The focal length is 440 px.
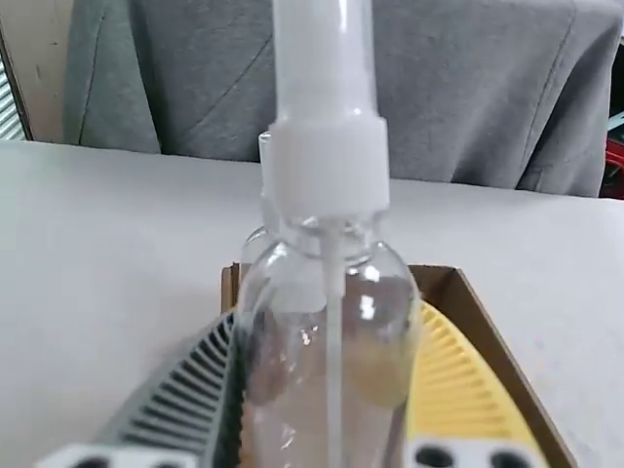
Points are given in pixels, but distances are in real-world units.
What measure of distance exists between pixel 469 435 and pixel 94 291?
288mm

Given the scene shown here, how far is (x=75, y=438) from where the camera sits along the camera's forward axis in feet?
0.731

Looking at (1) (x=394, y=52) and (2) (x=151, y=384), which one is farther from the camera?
(1) (x=394, y=52)

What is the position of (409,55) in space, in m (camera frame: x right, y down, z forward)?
(0.088, -0.165, 0.404)

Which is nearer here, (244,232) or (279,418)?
(279,418)

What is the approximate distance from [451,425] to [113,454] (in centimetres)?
5.9

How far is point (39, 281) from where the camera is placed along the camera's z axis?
30.6cm

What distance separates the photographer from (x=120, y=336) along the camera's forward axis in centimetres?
27.4

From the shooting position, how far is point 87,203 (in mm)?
391

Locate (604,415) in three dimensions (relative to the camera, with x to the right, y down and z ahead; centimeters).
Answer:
(18.0, 11.2, 27.2)

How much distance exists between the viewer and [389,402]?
10.0 cm

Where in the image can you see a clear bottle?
(327,361)

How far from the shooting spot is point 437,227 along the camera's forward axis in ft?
1.346

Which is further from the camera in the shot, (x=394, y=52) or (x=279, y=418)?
(x=394, y=52)

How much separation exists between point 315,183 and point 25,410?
0.230 meters

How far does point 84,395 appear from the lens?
0.788 feet

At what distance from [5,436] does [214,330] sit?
18.6cm

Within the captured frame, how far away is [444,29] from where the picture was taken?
38.9 centimetres
